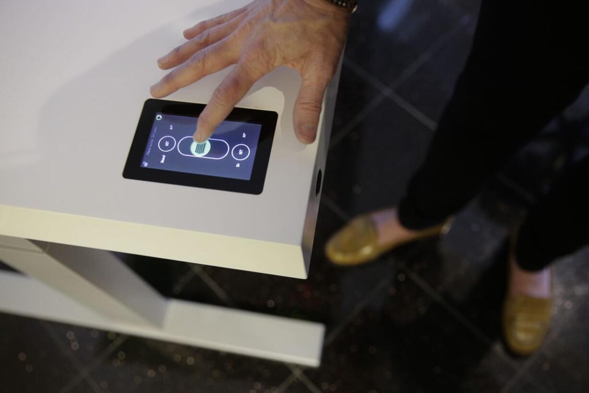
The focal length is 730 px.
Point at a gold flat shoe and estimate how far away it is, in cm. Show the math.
Position in the image: (365, 241)
Endpoints: (325, 248), (444, 228)
Size in the image = sqrt((444 - 325)**2 + (248 - 228)**2) = 121 px
Real size ~ 23.3 cm
Depth = focal length * real size / size in the image = 730 * 23.3 / 121 = 140.6 cm
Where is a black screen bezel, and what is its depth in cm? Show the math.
Position in the image: (201, 179)
Endpoints: (130, 145), (270, 151)
Size in the image = sqrt((270 - 130)**2 + (151 - 145)**2) = 140 px
Real size ~ 13.5 cm
Depth = focal length * real size / size in the image = 730 * 13.5 / 140 = 70.4 cm
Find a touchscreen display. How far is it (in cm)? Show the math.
Position in the image: (205, 155)
Endpoints: (147, 143), (255, 151)
Size in the image = sqrt((255 - 147)**2 + (151 - 143)**2) = 108 px
Real size ~ 10.6 cm
Depth = focal length * real size / size in the image = 730 * 10.6 / 108 = 71.6 cm
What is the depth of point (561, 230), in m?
1.139
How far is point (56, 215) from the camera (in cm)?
69.6
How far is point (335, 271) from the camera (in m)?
1.437
